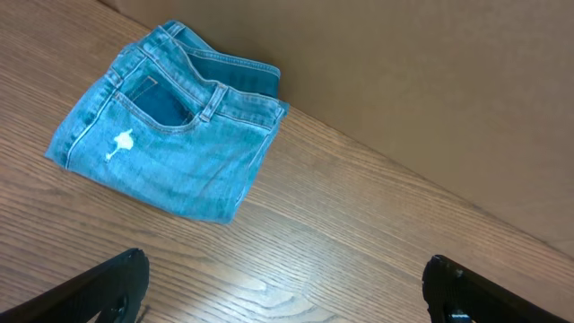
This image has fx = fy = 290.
(1) How long would a straight line from the point at x=243, y=104 to the brown wall located at x=430, y=81 be (centimetres)? Reply in plain English.
Solution: Looks like 22 cm.
(2) Depth to the brown wall located at x=430, y=81, please. Use centimetres. Reply in plain English.
Solution: Approximately 32 cm.
(3) Camera distance of the point at x=196, y=207 (centimetres)? Reply in plain English.
Solution: It's about 33 cm away.
(4) How far apart, point to point, are the point at x=486, y=113 and the point at x=496, y=48 (centimetres)? Reply in plain English.
Solution: It comes to 9 cm.
(5) What distance separates the point at x=496, y=48 from the camera (centimetres)? Reply in plain English.
Solution: Approximately 26 cm.
(6) Depth to the point at x=519, y=229, please. Use centimetres. Reply in plain English.
Solution: Close to 53 cm.
